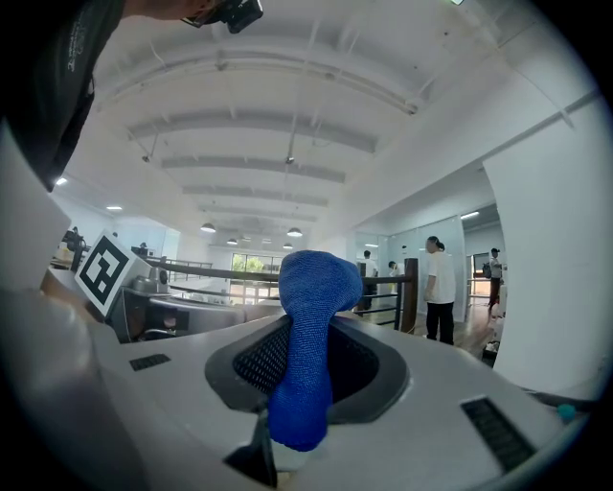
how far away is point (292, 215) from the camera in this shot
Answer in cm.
That's 566.3 centimetres.

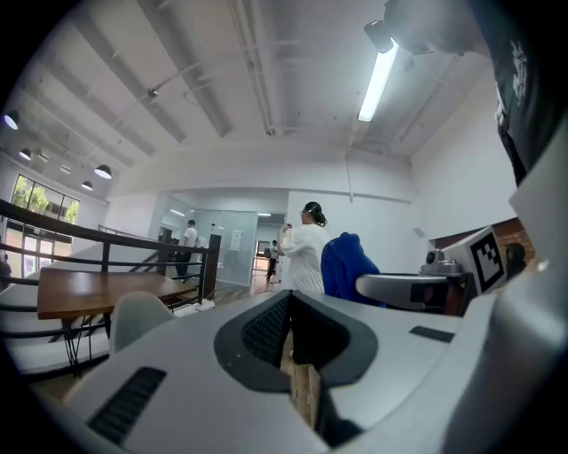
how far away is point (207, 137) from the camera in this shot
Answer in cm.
That's 261.6 centimetres.

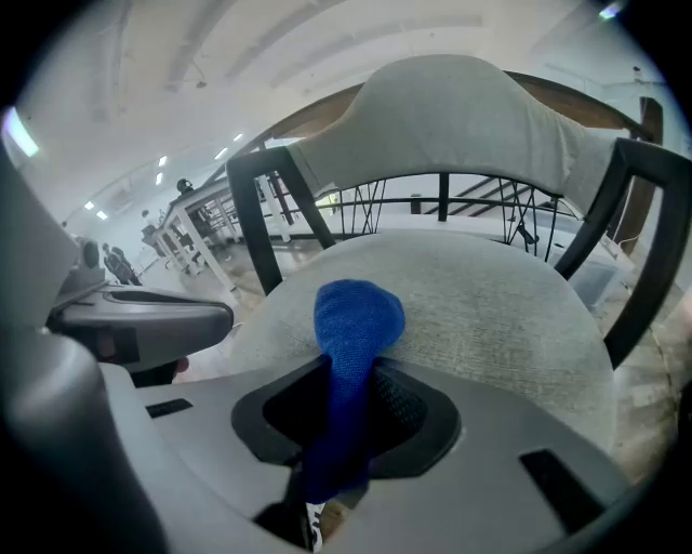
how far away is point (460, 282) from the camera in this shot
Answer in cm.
That's 16.0 centimetres.

